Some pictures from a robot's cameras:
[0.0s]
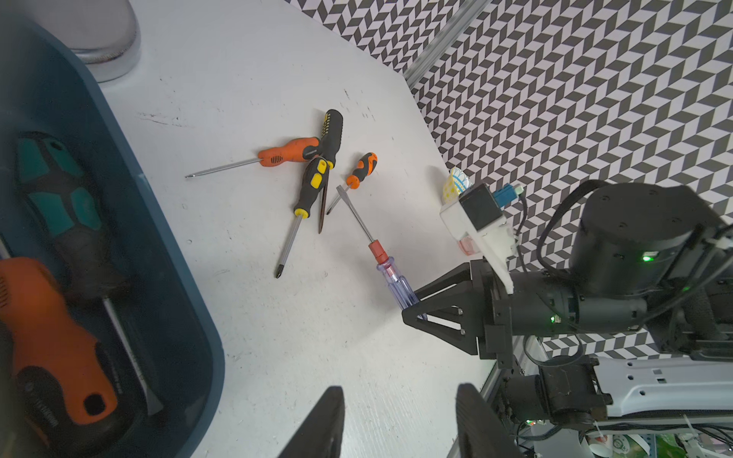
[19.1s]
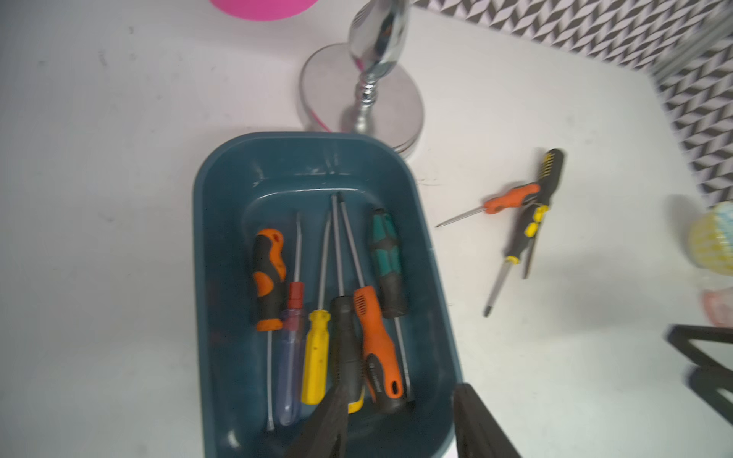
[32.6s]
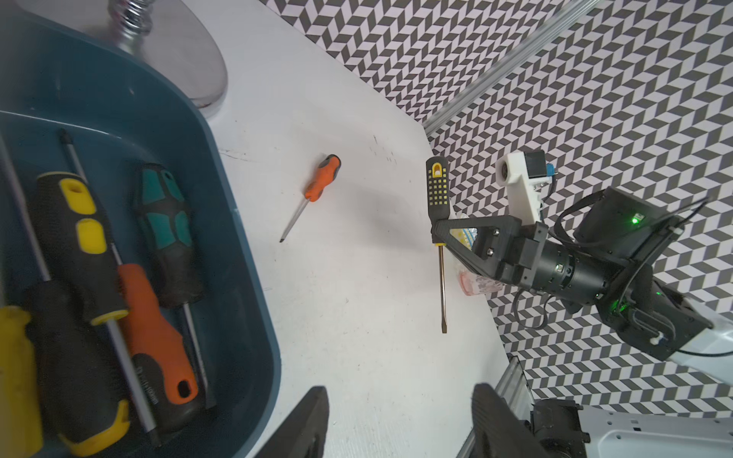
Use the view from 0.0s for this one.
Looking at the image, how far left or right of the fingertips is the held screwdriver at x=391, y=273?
Around 0.6 cm right.
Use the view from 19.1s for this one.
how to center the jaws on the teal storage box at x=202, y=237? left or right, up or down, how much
11.7 cm left and 1.7 cm up, roughly.
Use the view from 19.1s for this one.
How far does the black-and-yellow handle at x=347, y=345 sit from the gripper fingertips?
Distance is 12.6 cm.
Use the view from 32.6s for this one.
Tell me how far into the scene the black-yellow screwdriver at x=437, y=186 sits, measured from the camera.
29.4 cm or so.
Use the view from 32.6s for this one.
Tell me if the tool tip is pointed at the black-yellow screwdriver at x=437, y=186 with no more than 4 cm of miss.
no
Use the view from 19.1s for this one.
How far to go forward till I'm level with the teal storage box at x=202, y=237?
8.5 cm ahead.
